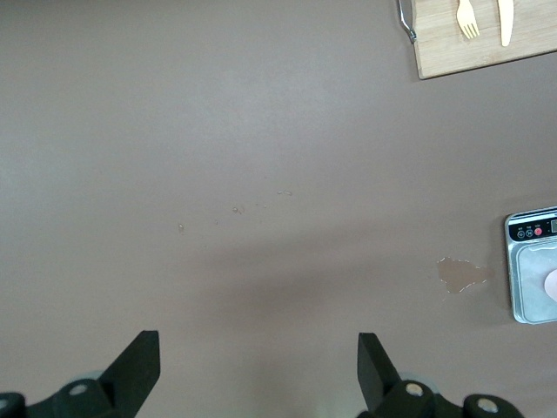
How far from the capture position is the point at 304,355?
25.00 inches

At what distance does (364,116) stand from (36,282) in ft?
2.182

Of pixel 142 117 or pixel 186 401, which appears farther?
pixel 186 401

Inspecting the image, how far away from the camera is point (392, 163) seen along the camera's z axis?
0.578 metres

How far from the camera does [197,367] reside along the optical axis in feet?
2.107

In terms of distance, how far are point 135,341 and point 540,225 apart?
2.165 feet

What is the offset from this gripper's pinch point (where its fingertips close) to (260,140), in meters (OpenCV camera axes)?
(-0.025, -0.185, 0.411)

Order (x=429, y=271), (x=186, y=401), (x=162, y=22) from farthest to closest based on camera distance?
(x=186, y=401)
(x=429, y=271)
(x=162, y=22)

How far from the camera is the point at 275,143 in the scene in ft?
1.888

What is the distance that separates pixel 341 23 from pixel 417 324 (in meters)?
0.542

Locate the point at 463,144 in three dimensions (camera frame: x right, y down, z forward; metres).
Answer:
(0.311, -0.117, 0.571)

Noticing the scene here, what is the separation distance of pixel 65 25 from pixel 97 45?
0.194ft

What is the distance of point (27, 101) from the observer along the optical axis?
0.570 metres

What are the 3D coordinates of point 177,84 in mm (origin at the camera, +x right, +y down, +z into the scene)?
(-174, -214, 562)

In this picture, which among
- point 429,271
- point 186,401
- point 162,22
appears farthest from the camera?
point 186,401

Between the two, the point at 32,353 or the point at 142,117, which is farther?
the point at 32,353

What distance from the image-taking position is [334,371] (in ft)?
2.097

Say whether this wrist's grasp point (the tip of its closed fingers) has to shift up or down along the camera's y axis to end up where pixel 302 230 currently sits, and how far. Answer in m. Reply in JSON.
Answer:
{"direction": "up", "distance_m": 0.031}

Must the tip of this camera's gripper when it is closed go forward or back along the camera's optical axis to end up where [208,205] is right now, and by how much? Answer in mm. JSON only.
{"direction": "forward", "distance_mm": 429}

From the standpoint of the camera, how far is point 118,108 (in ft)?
1.869

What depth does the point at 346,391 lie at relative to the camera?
645mm

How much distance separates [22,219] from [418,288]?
728 mm

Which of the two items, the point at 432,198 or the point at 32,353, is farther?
the point at 32,353

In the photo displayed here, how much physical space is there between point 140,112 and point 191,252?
0.257 meters

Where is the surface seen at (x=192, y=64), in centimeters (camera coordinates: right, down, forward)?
(-14.7, -24.7, 55.7)

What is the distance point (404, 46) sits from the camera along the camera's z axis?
0.548 m

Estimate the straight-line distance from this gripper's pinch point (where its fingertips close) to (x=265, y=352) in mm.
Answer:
512
